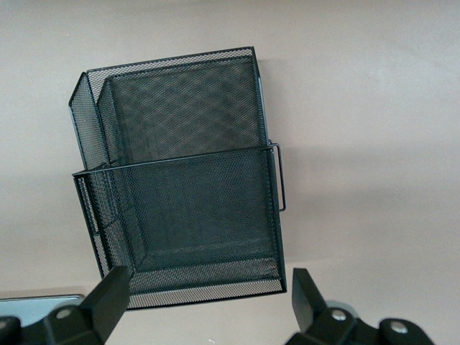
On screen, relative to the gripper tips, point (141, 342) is lower.
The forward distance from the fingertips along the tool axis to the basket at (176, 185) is 328 millimetres.
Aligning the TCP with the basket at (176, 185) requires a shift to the left.
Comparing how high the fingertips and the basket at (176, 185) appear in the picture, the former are lower.
